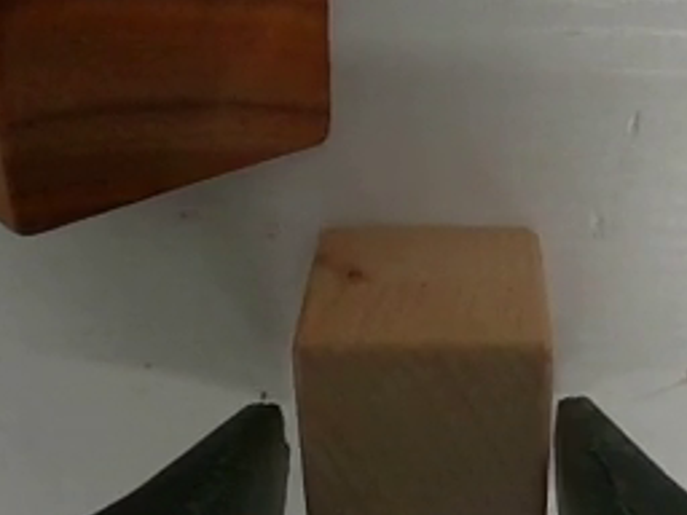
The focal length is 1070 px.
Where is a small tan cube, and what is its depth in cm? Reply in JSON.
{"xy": [425, 336], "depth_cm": 12.1}
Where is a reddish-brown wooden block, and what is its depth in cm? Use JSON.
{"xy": [84, 60], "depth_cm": 10.9}
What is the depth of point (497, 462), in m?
0.127
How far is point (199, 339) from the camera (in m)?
0.153
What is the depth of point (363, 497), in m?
0.129
